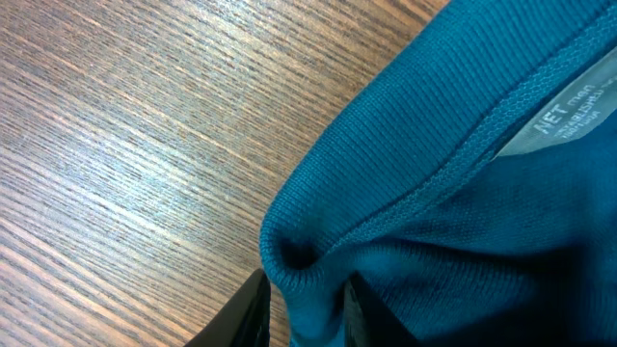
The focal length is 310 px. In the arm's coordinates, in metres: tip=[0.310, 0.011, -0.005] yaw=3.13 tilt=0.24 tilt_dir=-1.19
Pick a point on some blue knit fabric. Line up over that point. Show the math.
Blue knit fabric: pixel (474, 235)
Going straight down, the gripper lands at: (306, 284)
Offset right in the image: about 0.048 m
Offset up in the image: about 0.018 m
Image right, in the arm's axes = (cos(yaw), sin(yaw)) = (cos(3.13), sin(3.13)) = (-1.000, 0.012)
Image up, in the arm's axes = (-sin(yaw), cos(yaw)) = (-0.012, -1.000)
Move = offset right * image right + offset up * image up = 0.048 * (-1.000, 0.012) + 0.018 * (-0.012, -1.000) = (-0.048, -0.017) m
Goal = tip + move = (0.310, 0.011) + (-0.048, -0.017) = (0.262, -0.006) m
Length of the move = sqrt((-0.048)^2 + (-0.017)^2) = 0.051 m
Already lined up (within 0.02 m)? 0.051 >= 0.02, so no
